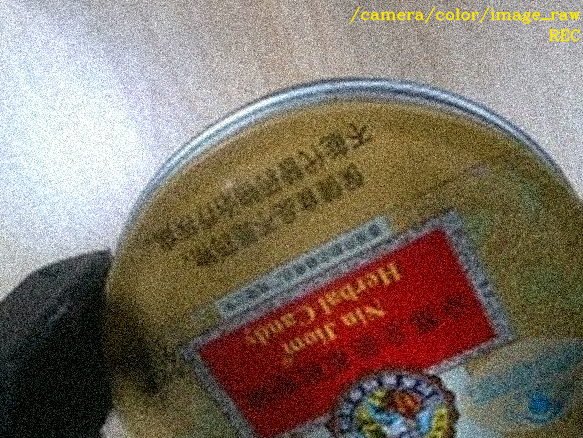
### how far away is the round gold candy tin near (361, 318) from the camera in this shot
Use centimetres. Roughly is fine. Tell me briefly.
8 cm from the camera.

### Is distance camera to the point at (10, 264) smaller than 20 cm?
No.

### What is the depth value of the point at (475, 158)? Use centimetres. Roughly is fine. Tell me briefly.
8 cm, roughly.

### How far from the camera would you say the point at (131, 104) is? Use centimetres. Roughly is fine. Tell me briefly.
28 cm from the camera.

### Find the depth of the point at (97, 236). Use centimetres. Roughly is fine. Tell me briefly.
It's roughly 30 cm from the lens.

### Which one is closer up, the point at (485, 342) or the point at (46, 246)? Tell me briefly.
It looks like the point at (485, 342) is nearer.

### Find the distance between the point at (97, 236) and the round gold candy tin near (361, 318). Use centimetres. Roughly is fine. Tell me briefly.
Roughly 24 cm in a straight line.

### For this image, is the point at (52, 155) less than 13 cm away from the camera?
No.

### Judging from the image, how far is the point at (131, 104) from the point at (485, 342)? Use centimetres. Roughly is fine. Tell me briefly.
23 cm

